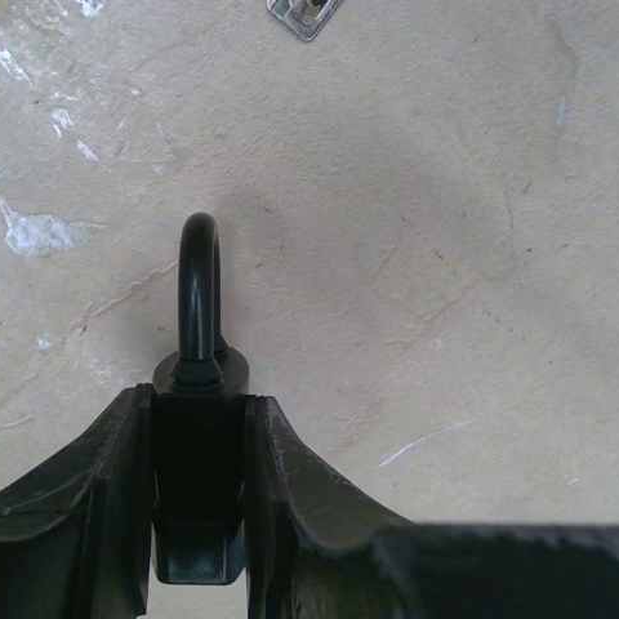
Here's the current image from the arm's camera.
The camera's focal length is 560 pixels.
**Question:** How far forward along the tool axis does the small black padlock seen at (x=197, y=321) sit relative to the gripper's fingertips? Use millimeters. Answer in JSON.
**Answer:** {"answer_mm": 6}

